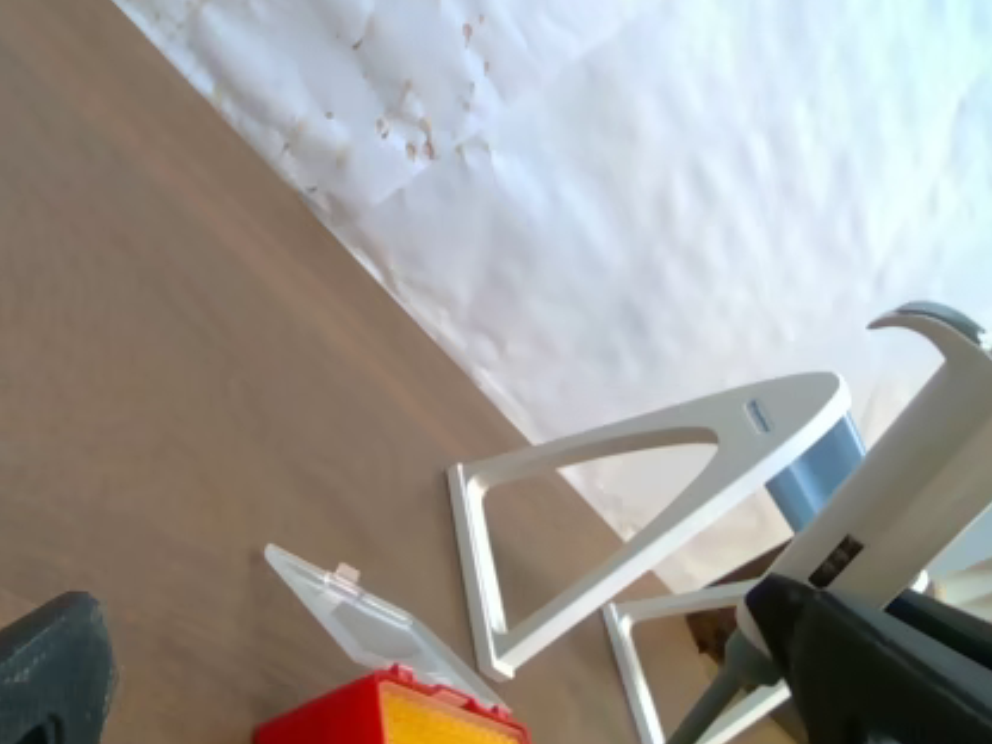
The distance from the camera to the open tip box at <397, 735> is 27.4 centimetres.
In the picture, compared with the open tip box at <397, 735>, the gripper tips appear higher.
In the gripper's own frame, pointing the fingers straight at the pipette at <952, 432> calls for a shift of 14.7 centimetres right and 5.0 centimetres down.
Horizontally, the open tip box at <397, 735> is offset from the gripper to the left.
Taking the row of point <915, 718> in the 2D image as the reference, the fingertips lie above it.
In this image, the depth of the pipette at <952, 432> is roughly 23.2 centimetres.
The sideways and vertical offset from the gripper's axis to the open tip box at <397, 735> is 2.2 centimetres left and 16.9 centimetres down.
